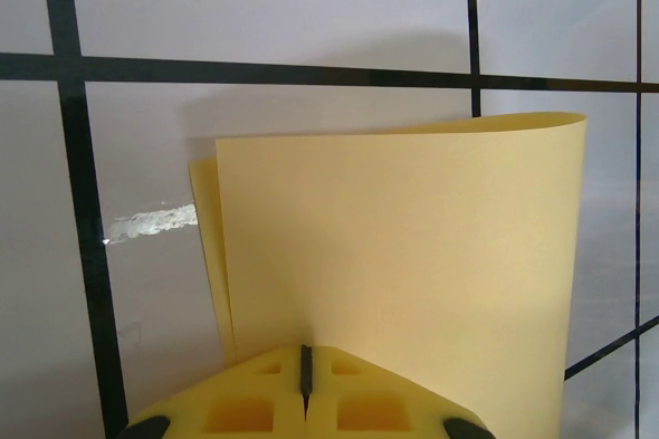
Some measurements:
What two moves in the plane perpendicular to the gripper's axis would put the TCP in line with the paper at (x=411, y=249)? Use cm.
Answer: 2.3 cm to the right / 2.1 cm up
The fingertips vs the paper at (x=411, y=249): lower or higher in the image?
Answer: lower
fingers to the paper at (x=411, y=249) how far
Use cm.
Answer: 3.4 cm
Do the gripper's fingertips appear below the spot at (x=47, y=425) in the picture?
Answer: no
